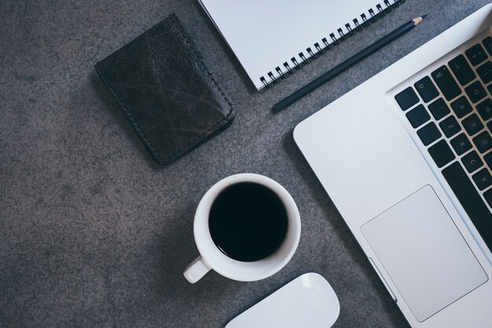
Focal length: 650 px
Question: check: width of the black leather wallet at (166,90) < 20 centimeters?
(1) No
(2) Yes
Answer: 2

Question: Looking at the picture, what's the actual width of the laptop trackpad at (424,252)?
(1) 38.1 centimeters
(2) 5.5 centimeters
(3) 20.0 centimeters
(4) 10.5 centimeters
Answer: 4

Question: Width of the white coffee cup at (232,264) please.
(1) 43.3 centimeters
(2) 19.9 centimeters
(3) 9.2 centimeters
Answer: 3

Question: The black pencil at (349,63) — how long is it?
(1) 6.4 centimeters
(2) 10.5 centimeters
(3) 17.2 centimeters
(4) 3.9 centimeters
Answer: 3

